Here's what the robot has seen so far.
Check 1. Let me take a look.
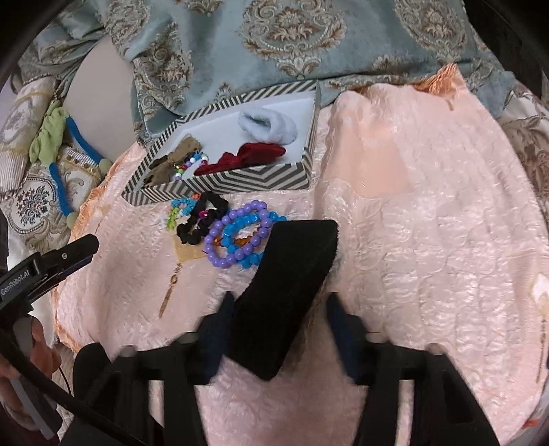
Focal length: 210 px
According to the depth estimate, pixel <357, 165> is nineteen centimetres from the camera.
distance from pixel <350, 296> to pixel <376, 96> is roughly thirty-one centimetres
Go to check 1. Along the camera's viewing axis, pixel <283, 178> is twenty centimetres out.
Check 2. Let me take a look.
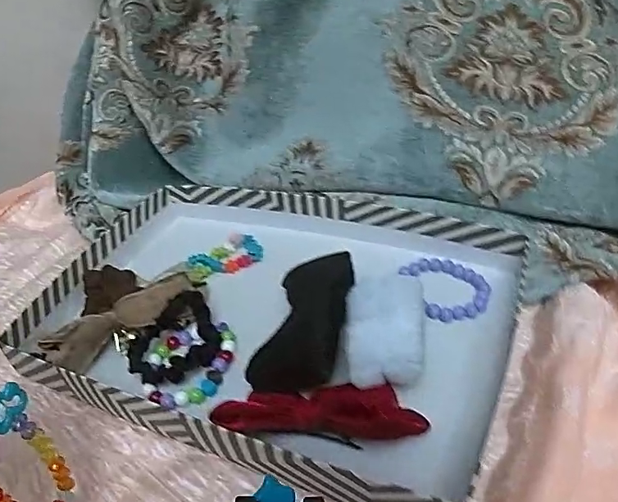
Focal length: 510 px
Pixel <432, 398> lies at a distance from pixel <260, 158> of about thirty centimetres.
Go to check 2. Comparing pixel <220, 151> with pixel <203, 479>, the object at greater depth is pixel <220, 151>.
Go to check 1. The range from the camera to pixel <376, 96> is twenty-four centimetres.
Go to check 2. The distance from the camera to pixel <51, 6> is fifty-five centimetres.
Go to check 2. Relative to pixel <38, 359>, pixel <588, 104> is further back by seven centimetres.
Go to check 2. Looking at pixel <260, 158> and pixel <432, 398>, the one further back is pixel <260, 158>.
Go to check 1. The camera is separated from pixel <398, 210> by sixteen centimetres.
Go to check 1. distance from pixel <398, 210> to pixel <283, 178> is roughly eleven centimetres
